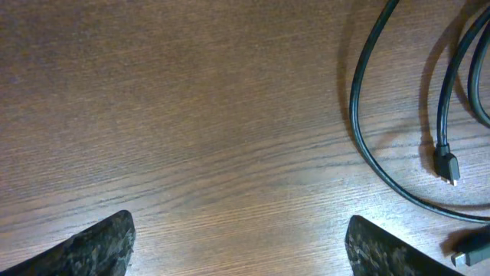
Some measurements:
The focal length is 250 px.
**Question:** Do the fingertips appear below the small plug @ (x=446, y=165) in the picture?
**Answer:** yes

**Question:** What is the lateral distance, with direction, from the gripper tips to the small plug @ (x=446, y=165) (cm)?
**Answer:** right by 15.4

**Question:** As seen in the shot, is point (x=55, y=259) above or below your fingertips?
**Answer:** below

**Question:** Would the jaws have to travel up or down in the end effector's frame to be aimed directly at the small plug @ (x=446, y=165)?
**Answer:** down

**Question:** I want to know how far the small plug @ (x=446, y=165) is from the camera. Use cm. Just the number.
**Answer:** 18.7

